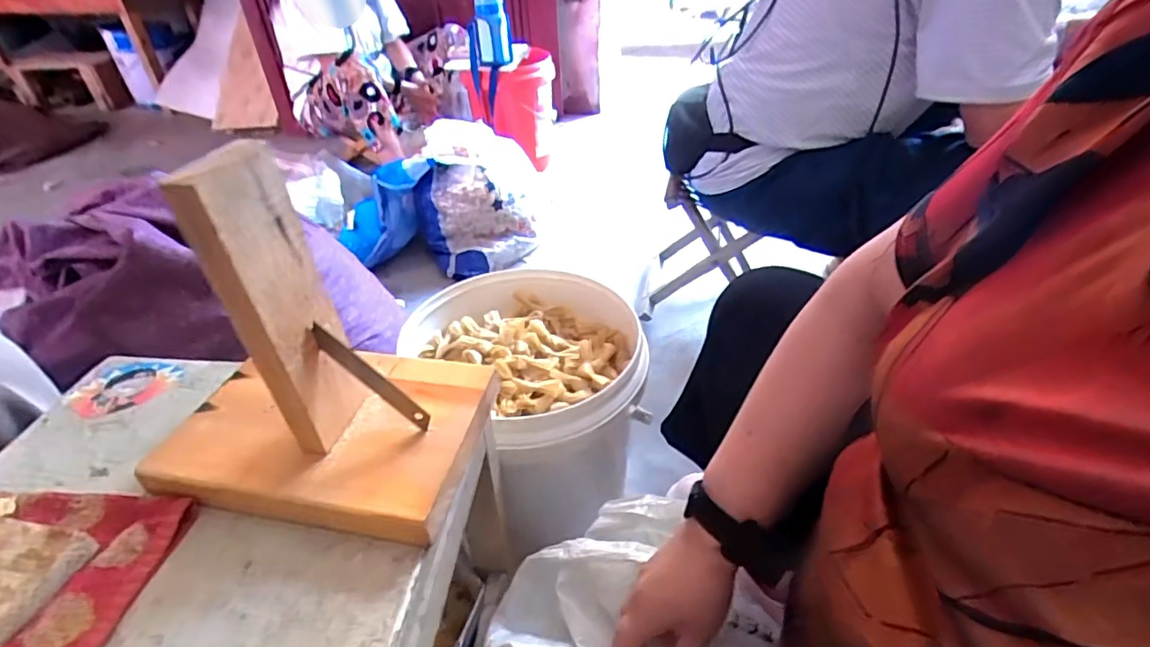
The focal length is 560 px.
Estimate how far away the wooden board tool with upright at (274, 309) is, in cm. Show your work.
Edges: (259, 140), (259, 517)
Physical size ~ 23.5 cm
Size in pixels = 517 - 140 = 377 px
Distance from the camera = focal length * physical size / size in pixels = 560 * 23.5 / 377 = 34.9 cm
